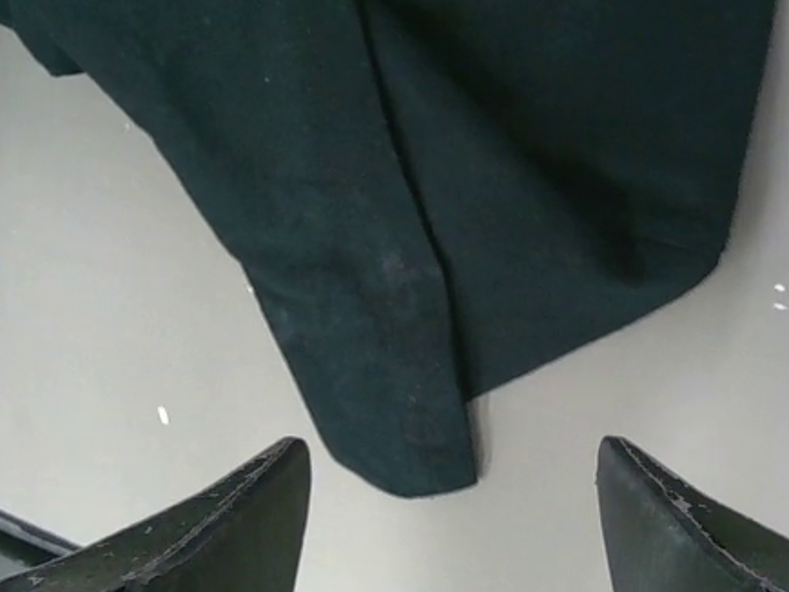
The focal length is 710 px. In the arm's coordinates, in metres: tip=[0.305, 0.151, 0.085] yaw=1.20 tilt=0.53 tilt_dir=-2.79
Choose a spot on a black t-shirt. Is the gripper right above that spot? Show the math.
Black t-shirt: pixel (436, 186)
Spot straight below the gripper: (544, 315)
Gap right in the picture ≈ -0.030 m
Gap up in the picture ≈ 0.038 m
Picture right, in the arm's axes = (cos(yaw), sin(yaw)) = (cos(1.20), sin(1.20)) = (0.362, 0.932)
Picture up, in the arm's axes = (-sin(yaw), cos(yaw)) = (-0.932, 0.362)
Move = gap right × picture right + gap up × picture up = -0.030 × (0.362, 0.932) + 0.038 × (-0.932, 0.362) = (-0.046, -0.014) m
Target = tip + move = (0.305, 0.151) + (-0.046, -0.014) = (0.259, 0.137) m
Distance to move = √((-0.046)² + (-0.014)²) = 0.048 m
Lined up (within 0.02 m)? 0.048 ≥ 0.02, so no
